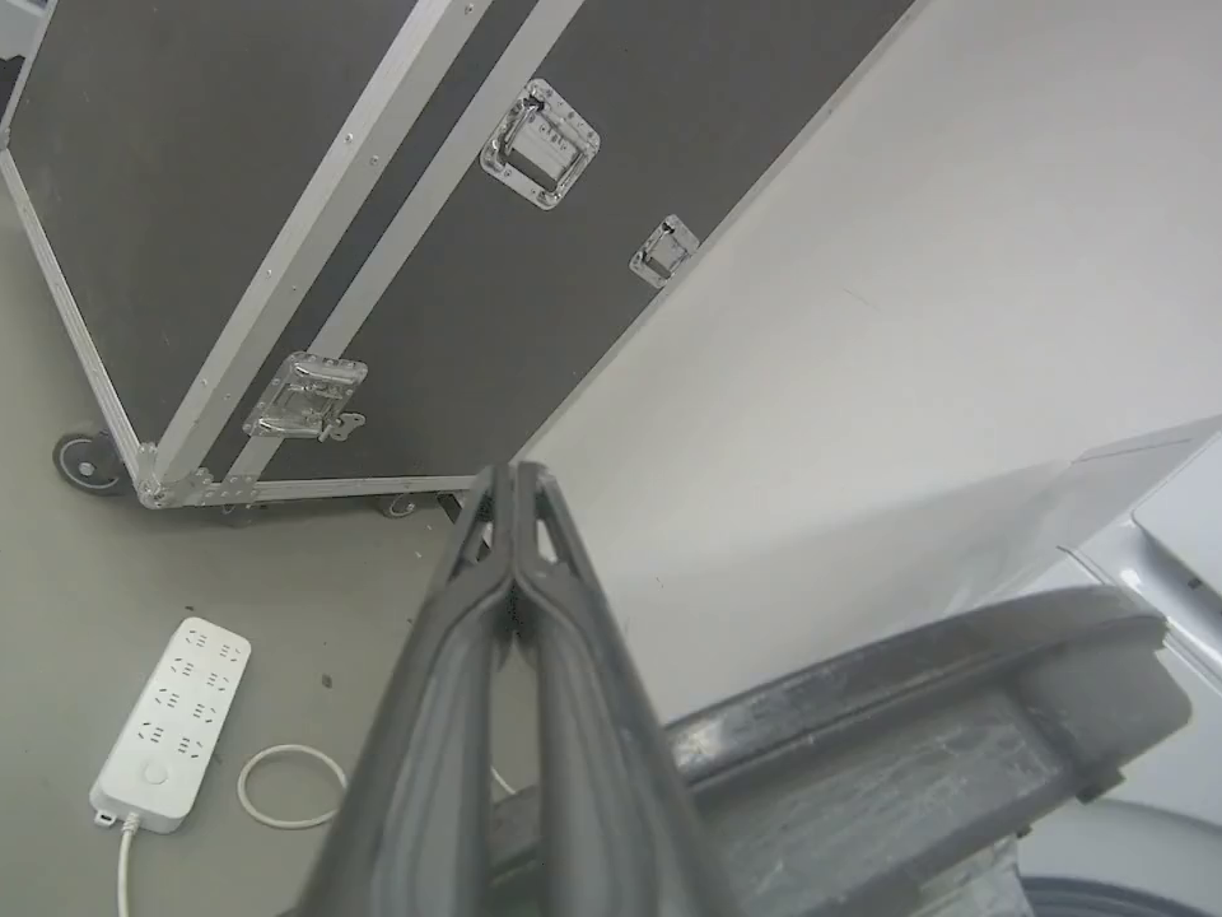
Q: To fix the centring error on the power strip, should the camera be rotated left or right? Answer in JSON.
A: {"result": "left"}
Q: Which side edge, right or left, would the power strip leave the frame through if it took the shortest horizontal path out? Answer in JSON.
A: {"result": "left"}
